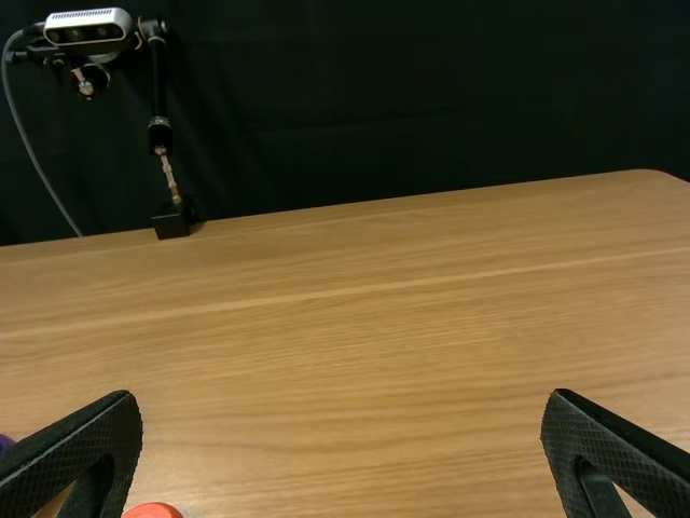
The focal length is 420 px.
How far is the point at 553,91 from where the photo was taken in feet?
2.125

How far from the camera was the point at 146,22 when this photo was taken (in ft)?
1.975

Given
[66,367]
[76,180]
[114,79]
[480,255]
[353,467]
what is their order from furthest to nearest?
[76,180]
[114,79]
[480,255]
[66,367]
[353,467]

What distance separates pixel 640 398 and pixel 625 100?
577 millimetres

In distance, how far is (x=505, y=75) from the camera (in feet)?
2.086

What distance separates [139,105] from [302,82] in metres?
0.253

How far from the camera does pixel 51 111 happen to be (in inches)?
25.22

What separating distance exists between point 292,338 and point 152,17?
52.8 centimetres

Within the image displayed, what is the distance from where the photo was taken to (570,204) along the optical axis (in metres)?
0.534

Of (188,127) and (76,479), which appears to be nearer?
(76,479)

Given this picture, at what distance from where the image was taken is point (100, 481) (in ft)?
0.272

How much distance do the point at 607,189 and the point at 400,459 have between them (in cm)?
49.7

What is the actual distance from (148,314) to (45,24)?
0.312 m

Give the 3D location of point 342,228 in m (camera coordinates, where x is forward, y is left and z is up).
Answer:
(0.551, -0.005, 0.043)

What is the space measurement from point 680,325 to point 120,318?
1.656 ft

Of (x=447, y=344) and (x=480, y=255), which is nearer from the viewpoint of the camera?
(x=447, y=344)

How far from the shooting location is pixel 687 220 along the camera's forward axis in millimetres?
467

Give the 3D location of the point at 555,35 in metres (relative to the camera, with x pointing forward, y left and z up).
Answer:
(0.610, -0.321, 0.333)

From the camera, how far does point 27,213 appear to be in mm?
721

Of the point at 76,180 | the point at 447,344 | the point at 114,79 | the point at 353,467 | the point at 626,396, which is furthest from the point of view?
the point at 76,180

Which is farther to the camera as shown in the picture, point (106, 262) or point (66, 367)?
point (106, 262)

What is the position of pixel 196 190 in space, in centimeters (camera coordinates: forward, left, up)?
(72.0, 24.4, 12.1)

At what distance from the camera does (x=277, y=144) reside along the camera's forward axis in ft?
2.241
